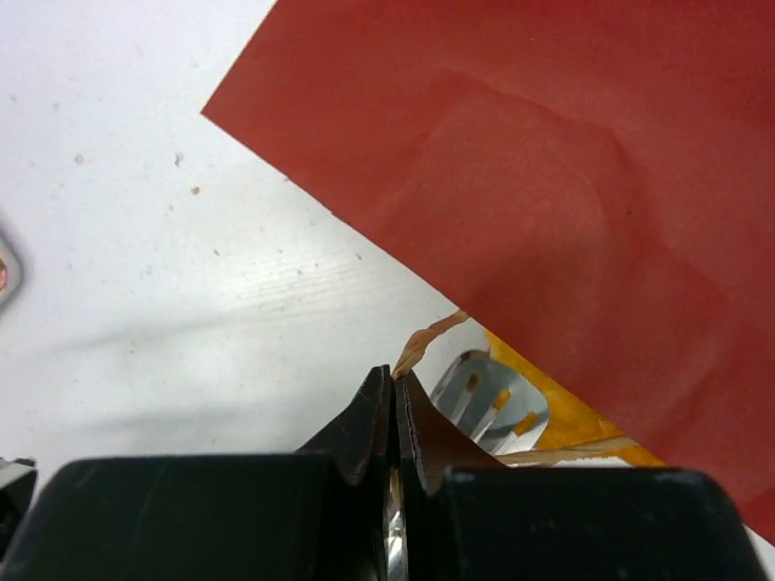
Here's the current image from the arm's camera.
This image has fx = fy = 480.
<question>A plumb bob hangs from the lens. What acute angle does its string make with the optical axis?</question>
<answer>about 15°</answer>
